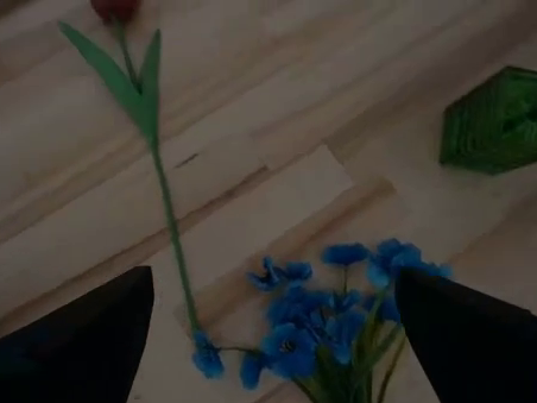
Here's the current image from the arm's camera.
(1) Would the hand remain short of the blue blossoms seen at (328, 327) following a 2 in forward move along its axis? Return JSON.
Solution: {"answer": true}
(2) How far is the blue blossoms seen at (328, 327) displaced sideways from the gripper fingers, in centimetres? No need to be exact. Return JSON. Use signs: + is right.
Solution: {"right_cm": 5}
